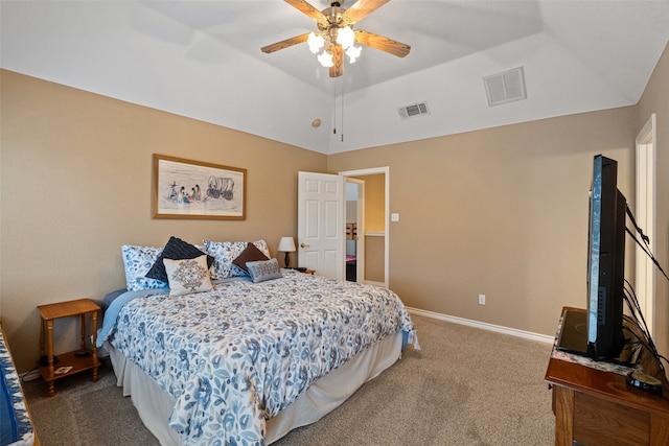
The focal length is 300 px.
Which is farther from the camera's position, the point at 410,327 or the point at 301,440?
the point at 410,327

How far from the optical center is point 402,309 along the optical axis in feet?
9.27

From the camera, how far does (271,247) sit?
14.4ft

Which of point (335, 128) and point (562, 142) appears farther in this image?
point (335, 128)

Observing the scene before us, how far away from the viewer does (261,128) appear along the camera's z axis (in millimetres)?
4109

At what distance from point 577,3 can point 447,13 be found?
878 millimetres

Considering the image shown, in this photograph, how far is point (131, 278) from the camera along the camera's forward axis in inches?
108

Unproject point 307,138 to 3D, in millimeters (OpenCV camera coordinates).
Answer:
(-416, -1320, 4699)

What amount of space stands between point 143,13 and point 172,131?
3.68ft

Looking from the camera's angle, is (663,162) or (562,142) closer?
(663,162)

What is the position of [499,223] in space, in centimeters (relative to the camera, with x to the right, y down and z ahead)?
(199, 0, 365)

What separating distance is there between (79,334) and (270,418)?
2.16 metres

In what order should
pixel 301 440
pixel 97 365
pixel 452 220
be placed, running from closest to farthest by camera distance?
pixel 301 440 < pixel 97 365 < pixel 452 220

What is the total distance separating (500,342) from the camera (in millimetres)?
3332

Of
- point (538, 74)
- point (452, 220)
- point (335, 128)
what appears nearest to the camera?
point (538, 74)

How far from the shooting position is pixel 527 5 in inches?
92.1

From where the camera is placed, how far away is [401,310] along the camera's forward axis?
2.81 m

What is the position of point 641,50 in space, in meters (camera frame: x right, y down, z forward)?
(2.08, -1.17, 2.04)

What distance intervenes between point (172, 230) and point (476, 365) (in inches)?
133

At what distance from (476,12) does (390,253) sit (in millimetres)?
3030

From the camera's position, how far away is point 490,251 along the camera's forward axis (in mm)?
3713

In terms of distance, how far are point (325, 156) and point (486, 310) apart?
341 centimetres

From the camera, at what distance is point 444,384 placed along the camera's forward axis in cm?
245
